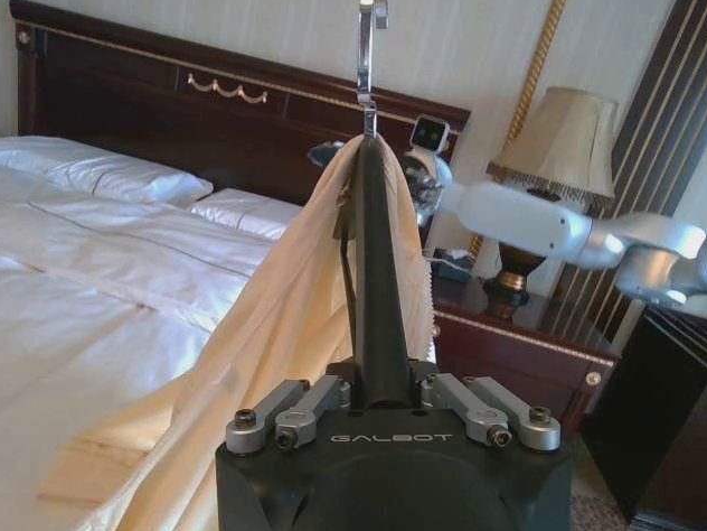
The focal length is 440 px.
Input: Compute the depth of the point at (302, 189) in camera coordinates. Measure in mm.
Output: roughly 1902 millimetres
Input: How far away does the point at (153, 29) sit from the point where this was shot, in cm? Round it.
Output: roughly 185 centimetres
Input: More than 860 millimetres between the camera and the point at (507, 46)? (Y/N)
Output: Y
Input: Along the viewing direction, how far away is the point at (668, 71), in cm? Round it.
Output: roughly 158 centimetres
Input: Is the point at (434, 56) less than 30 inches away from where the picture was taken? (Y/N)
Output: N
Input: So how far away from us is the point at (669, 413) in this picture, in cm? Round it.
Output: roughly 153 centimetres
